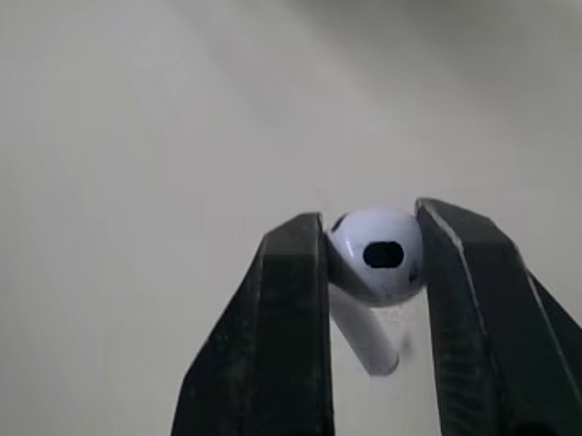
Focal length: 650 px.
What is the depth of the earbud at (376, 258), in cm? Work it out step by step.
True span ≈ 1.4 cm
Edges: (374, 208), (378, 306)
Apparent span = sqrt((378 - 374)^2 + (306 - 208)^2) = 98 px
Depth = focal length * true span / apparent span = 650 * 1.4 / 98 = 9.3 cm
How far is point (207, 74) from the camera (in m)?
0.21
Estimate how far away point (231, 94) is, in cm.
21.1
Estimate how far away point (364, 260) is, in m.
0.09
